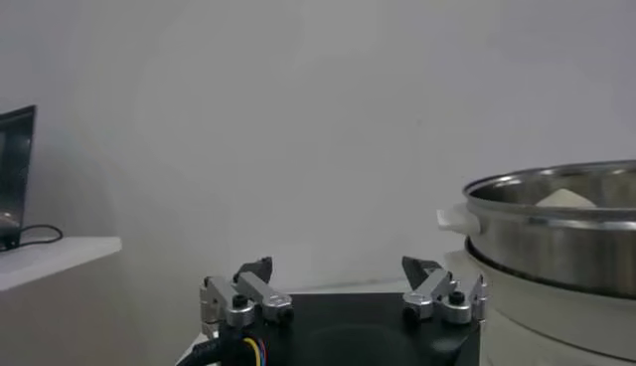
Input: How far into the scene is pixel column 460, row 245, counting from the camera in millimetres? Roughly is fine. Return JSON.
Output: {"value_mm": 672}
Input: How far into the scene is pixel column 375, row 91, counting from the camera in millimetres? Roughly is fine. Return JSON.
Output: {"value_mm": 647}
Input: How far into the scene is pixel column 35, row 43, counting from the camera in millimetres? Roughly is fine. Return JSON.
Output: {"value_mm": 700}
Input: How far into the scene is pixel column 62, row 269, counting from the camera in millimetres? Roughly is fine. Return JSON.
Output: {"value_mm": 400}
Input: How far into the scene is pixel column 238, row 98, counting from the camera in millimetres? Roughly is fine. Return JSON.
Output: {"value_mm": 675}
Input: How far into the scene is pixel column 202, row 49, counting from the camera in millimetres? Roughly is fine. Return JSON.
Output: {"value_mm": 666}
Input: Depth reading at pixel column 218, row 198 in millimetres? Roughly is fine. Return JSON.
Output: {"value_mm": 711}
